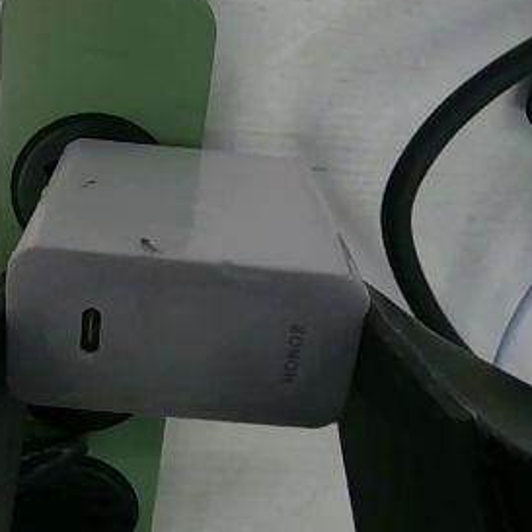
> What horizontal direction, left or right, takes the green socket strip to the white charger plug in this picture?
right
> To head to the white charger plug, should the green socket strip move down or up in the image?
down
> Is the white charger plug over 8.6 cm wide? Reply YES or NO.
NO
